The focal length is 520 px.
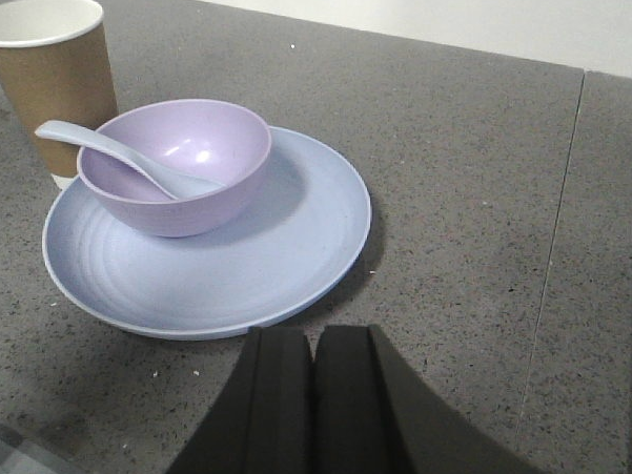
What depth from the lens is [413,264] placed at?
36.3 cm

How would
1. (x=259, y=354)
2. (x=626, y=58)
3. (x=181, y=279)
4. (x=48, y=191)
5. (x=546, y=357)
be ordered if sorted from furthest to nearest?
(x=626, y=58)
(x=48, y=191)
(x=181, y=279)
(x=546, y=357)
(x=259, y=354)

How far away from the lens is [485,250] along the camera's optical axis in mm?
374

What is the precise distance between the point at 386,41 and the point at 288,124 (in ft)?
0.762

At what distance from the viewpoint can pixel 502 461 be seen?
0.231 feet

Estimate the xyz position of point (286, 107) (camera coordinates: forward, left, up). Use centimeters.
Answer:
(52.5, 3.0, 13.1)

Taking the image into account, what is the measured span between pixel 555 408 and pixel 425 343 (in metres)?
0.076

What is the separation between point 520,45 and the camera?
0.609 meters

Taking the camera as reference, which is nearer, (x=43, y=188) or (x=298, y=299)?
(x=298, y=299)

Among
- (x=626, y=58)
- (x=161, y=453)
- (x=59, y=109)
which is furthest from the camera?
(x=626, y=58)

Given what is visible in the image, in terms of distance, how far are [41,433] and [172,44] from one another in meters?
0.500

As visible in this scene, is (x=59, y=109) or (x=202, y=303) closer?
(x=202, y=303)

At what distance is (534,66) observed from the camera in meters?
0.599

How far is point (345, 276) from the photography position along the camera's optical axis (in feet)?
1.157

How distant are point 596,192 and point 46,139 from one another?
0.428 metres

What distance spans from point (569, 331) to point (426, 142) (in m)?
0.218

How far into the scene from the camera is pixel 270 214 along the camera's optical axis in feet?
1.282

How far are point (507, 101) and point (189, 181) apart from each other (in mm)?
338

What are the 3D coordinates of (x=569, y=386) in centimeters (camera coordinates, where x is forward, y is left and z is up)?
(29.8, -14.2, -8.4)

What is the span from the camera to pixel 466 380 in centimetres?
29.9

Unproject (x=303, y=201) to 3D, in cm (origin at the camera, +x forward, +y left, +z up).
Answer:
(40.2, 1.0, 2.8)

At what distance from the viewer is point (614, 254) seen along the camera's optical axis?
0.374 meters

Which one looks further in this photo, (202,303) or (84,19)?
(84,19)
